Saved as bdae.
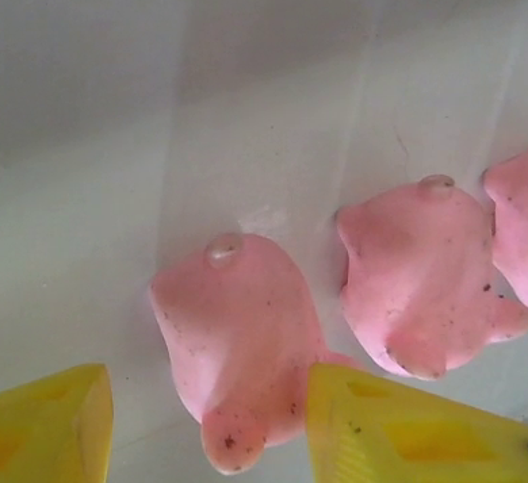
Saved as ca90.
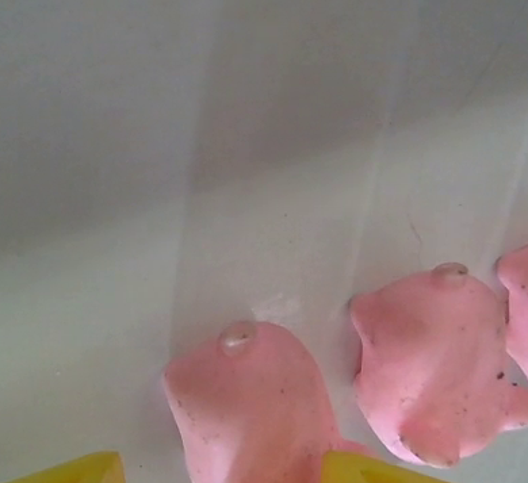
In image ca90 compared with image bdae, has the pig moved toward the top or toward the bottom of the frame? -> toward the bottom
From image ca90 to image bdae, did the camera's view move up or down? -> down
